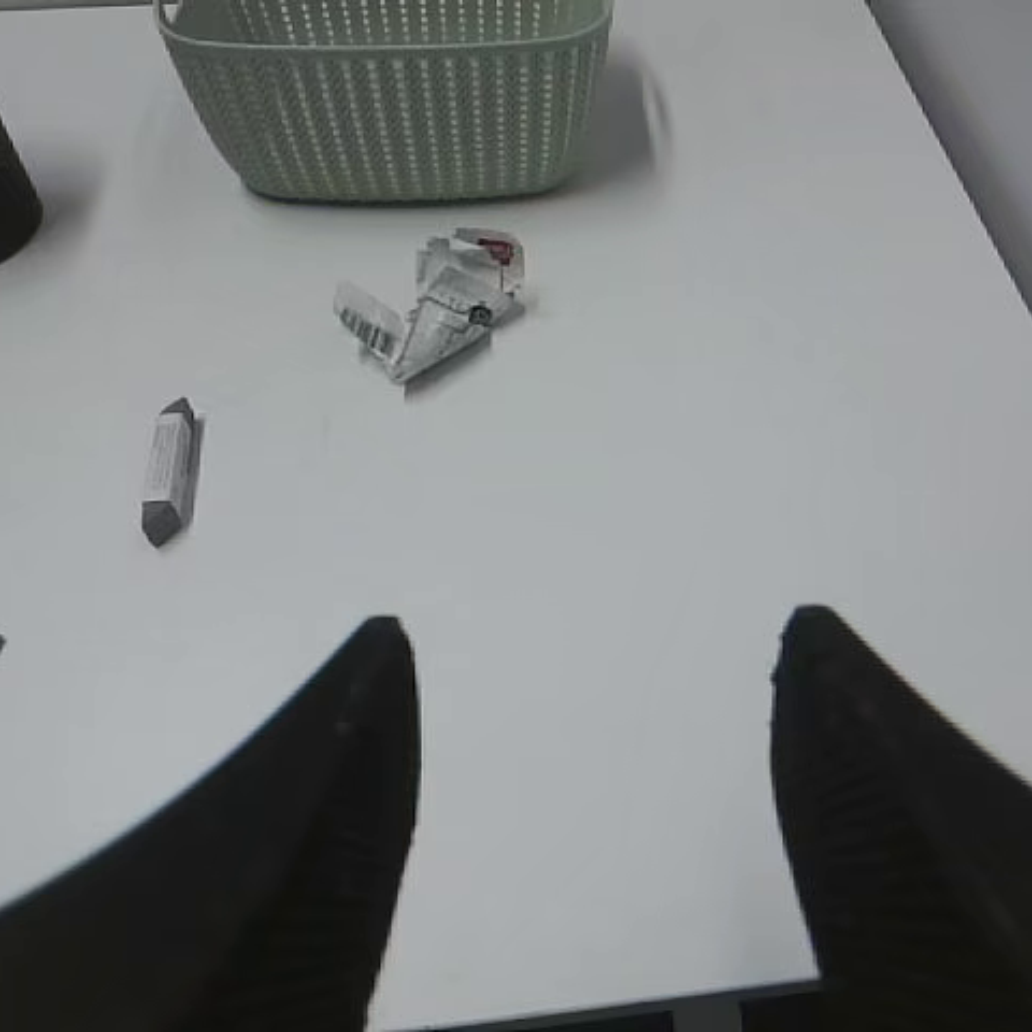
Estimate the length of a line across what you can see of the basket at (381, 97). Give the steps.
Physical span ≈ 17.7 cm
Edges: (192, 102), (594, 102)
Span in pixels = 594 - 192 = 402 px
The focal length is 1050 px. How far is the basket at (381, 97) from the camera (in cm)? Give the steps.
Distance from the camera = focal length · physical span / span in pixels = 1050 · 17.7 / 402 = 46.2 cm
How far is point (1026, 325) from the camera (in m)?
0.471
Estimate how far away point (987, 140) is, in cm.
55.4
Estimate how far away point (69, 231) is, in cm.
49.3
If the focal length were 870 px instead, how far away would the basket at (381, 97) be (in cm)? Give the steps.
Distance from the camera = focal length · physical span / span in pixels = 870 · 17.7 / 402 = 38.3 cm
